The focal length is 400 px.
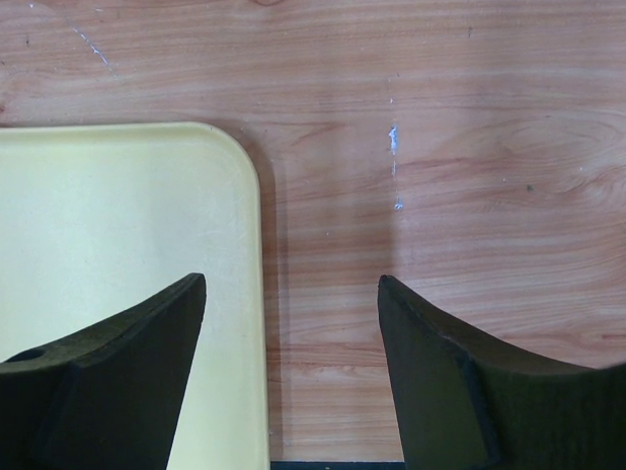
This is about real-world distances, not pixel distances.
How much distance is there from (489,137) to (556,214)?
0.05m

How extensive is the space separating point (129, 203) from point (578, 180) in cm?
22.9

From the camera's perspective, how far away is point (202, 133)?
199 mm

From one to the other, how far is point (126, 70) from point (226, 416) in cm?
19.4

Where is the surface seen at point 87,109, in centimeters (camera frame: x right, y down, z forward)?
(-11.8, -6.6, 20.3)

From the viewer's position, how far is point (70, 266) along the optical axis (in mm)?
214

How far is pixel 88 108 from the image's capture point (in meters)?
0.20

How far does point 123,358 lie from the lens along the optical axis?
8.3cm

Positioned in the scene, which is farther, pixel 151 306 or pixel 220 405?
pixel 220 405

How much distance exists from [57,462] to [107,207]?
166 mm

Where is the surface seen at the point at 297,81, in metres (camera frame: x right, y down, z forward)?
(-0.008, -0.076, 0.195)

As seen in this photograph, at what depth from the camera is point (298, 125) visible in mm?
198

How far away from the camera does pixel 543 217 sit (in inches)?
7.75

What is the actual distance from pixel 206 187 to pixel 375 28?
0.12 meters

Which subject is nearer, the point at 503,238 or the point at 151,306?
the point at 151,306

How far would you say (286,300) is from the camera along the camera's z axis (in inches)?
8.33

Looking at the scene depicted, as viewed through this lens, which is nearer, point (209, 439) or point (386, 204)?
point (386, 204)

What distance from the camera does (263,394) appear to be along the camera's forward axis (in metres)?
0.22

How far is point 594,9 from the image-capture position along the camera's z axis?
182 mm

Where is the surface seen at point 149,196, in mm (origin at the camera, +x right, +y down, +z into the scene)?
(-86, -21, 206)

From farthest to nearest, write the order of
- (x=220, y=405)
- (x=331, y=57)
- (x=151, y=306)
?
1. (x=220, y=405)
2. (x=331, y=57)
3. (x=151, y=306)

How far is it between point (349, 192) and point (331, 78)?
0.06 m

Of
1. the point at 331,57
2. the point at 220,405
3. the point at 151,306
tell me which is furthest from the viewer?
the point at 220,405
